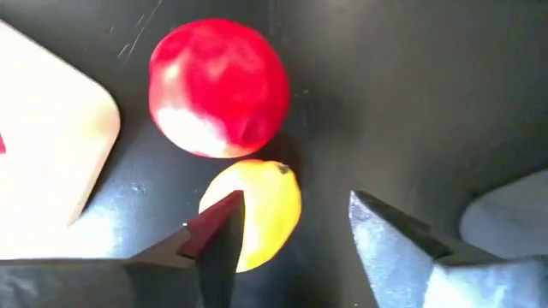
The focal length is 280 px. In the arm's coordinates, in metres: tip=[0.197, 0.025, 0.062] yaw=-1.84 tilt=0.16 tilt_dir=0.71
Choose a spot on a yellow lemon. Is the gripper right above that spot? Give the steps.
Yellow lemon: at (265, 179)
Going straight down, the gripper lands at: (307, 158)
Error right in the picture ≈ -0.020 m
Error up in the picture ≈ 0.000 m
Picture right, in the arm's axes = (cos(yaw), sin(yaw)) = (cos(-1.84), sin(-1.84)) = (-0.266, -0.964)
Picture up, in the arm's axes = (-sin(yaw), cos(yaw)) = (0.964, -0.266)
Move = error right · picture right + error up · picture up = -0.020 · (-0.266, -0.964) + 0.000 · (0.964, -0.266) = (0.005, 0.019) m
New position = tip + move = (0.197, 0.025) + (0.005, 0.019) = (0.202, 0.044) m
Length of the move = √(0.005² + 0.019²) = 0.01965 m
Lined up (within 0.02 m)? 0.01965 < 0.02, so yes
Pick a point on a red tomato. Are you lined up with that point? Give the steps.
Red tomato: at (219, 92)
Going straight down, the gripper lands at: (307, 158)
Error right in the picture ≈ -0.035 m
Error up in the picture ≈ 0.042 m
Picture right, in the arm's axes = (cos(yaw), sin(yaw)) = (cos(-1.84), sin(-1.84)) = (-0.266, -0.964)
Picture up, in the arm's axes = (-sin(yaw), cos(yaw)) = (0.964, -0.266)
Move = error right · picture right + error up · picture up = -0.035 · (-0.266, -0.964) + 0.042 · (0.964, -0.266) = (0.050, 0.023) m
New position = tip + move = (0.197, 0.025) + (0.050, 0.023) = (0.247, 0.048) m
Length of the move = √(0.050² + 0.023²) = 0.055 m
Lined up (within 0.02 m)? 0.055 ≥ 0.02, so no
